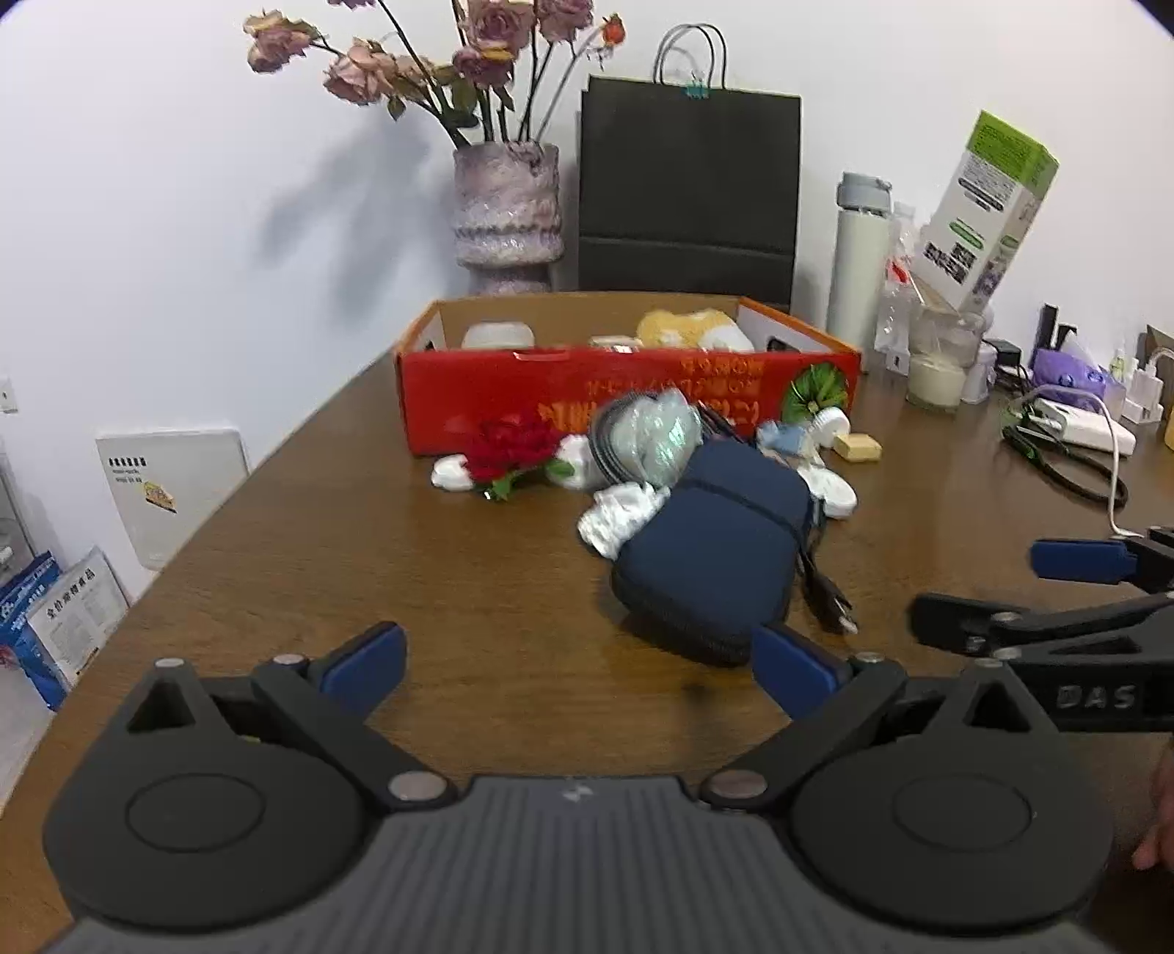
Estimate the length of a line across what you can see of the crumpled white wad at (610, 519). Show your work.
Actual size ~ 3.8 cm
Edges: (588, 545), (643, 484)
Size in pixels = sqrt((643 - 588)**2 + (545 - 484)**2) = 82 px
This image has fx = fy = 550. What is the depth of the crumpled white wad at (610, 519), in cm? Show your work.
Distance = focal length * actual size / size in pixels = 550 * 3.8 / 82 = 25.5 cm
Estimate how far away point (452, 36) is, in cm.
52.5
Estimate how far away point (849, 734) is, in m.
0.068
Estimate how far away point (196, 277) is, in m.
0.670
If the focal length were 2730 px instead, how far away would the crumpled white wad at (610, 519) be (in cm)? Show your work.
Distance = focal length * actual size / size in pixels = 2730 * 3.8 / 82 = 126.5 cm
